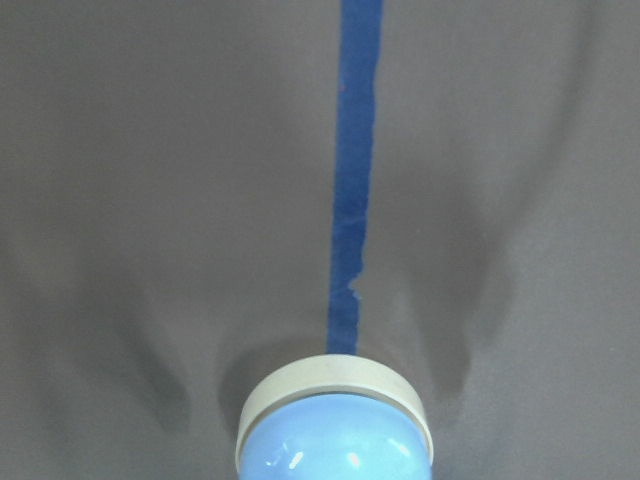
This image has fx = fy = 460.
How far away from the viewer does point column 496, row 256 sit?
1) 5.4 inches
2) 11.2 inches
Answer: 1
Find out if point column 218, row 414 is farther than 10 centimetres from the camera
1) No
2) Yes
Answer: 2
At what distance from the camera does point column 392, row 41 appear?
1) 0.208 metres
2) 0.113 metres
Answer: 2
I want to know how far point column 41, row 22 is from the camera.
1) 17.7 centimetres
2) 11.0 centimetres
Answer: 2
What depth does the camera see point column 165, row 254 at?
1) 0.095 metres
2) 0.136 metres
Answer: 2
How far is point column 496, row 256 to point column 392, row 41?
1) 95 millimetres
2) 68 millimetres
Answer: 2
